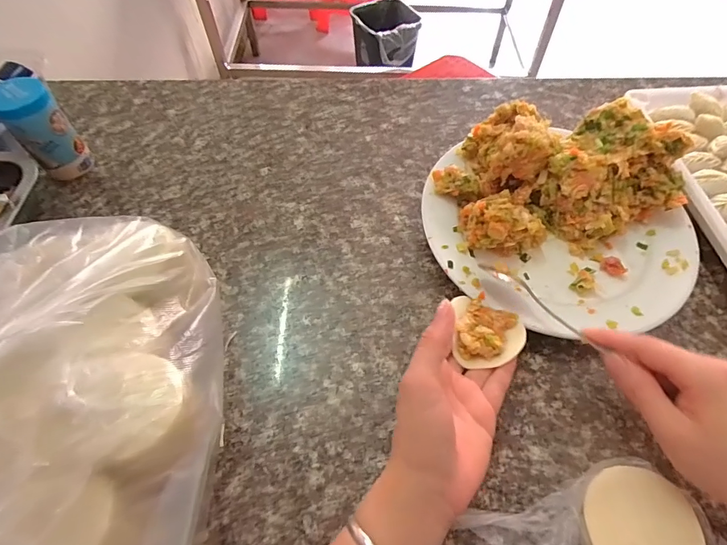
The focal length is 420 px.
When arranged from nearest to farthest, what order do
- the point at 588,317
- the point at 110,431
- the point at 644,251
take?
the point at 110,431 → the point at 588,317 → the point at 644,251

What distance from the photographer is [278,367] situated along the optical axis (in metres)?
0.344

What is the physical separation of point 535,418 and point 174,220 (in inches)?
14.90

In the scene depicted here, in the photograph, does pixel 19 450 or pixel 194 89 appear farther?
pixel 194 89

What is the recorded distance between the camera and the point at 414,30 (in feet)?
4.873

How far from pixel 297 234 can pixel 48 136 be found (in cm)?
26.0

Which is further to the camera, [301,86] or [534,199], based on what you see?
[301,86]

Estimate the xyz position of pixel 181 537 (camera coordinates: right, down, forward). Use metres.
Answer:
(-0.099, 0.145, 0.231)

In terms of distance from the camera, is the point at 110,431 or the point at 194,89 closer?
the point at 110,431

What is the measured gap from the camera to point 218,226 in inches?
16.54

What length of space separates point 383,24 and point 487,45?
48.1 centimetres

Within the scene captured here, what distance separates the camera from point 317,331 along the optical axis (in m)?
0.358

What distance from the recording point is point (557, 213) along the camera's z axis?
37.9 centimetres

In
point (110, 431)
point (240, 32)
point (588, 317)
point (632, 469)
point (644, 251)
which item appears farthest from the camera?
point (240, 32)

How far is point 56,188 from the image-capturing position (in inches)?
17.60

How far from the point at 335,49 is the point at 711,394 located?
2.165m

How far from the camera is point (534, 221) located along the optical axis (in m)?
0.363

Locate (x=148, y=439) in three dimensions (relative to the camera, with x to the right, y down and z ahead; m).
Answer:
(-0.122, 0.095, 0.241)

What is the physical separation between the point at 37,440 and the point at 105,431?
30 millimetres

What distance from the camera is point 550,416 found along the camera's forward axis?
12.49 inches

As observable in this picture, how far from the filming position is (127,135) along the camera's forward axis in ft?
1.611

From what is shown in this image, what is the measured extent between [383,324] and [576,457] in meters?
0.176

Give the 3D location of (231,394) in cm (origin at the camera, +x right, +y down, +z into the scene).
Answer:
(-10.3, 9.6, 33.2)
